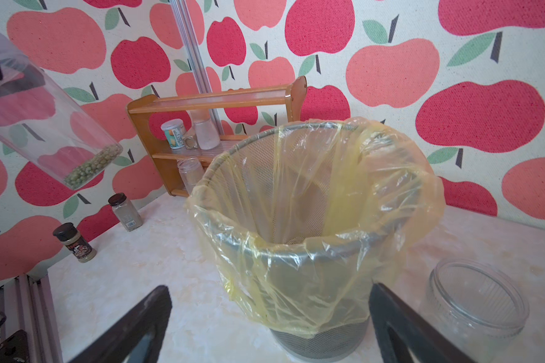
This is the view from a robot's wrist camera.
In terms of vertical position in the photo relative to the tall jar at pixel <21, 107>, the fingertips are further down.
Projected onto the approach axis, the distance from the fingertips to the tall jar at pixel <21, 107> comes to 116 millimeters.
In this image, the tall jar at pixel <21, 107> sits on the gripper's left.
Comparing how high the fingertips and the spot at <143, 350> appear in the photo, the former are higher.
